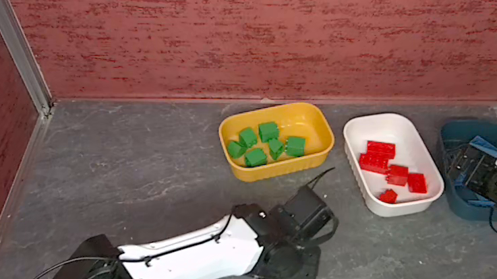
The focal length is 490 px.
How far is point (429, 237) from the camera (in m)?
1.003
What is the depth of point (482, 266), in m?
0.959
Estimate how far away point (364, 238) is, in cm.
100.1
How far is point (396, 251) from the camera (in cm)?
98.3
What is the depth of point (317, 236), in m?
1.005
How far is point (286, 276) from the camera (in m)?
0.769
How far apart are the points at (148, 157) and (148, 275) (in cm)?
67.0
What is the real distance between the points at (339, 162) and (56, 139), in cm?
67.4
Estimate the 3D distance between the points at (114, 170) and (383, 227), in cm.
60.4
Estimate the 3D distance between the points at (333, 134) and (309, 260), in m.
0.380
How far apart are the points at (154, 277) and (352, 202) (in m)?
0.642
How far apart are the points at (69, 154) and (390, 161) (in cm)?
73.9
